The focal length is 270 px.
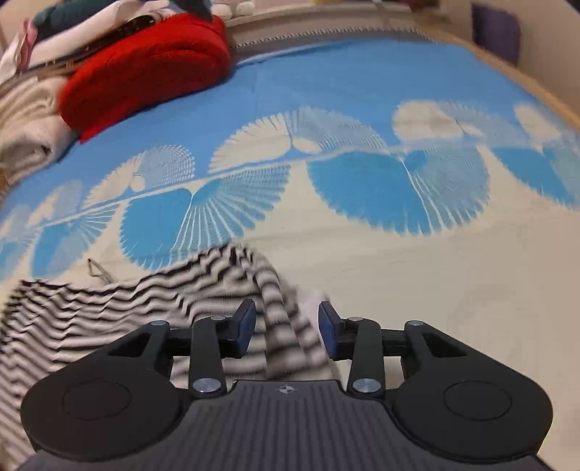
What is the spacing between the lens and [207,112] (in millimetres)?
552

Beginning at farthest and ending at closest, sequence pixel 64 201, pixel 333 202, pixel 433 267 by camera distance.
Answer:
pixel 64 201
pixel 333 202
pixel 433 267

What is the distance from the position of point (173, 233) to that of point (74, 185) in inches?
17.08

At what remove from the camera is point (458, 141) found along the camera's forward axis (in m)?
0.352

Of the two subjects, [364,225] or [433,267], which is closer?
[433,267]

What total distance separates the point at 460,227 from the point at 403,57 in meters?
0.635

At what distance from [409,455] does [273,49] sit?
3.491 ft

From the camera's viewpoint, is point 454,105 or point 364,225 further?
point 454,105

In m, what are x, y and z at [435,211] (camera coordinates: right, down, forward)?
(0.173, -0.037, 0.283)

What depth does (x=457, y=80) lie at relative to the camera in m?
0.482

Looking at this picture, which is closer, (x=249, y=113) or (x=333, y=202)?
(x=333, y=202)

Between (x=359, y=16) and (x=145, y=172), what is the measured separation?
1.079 m

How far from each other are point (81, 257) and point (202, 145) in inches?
11.62

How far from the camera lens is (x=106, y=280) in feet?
0.996

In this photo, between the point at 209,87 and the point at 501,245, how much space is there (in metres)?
0.773

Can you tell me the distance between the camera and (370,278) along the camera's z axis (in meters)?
0.252

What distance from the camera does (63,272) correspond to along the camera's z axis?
13.34 inches

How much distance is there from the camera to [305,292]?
25.5 cm

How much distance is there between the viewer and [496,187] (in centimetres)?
28.6

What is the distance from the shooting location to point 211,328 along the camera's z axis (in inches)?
3.45

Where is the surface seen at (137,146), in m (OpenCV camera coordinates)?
(-0.349, -0.223, 0.531)

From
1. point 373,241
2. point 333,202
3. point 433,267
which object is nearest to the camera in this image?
point 433,267

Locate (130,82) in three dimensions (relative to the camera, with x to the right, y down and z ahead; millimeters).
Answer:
(-448, -460, 574)
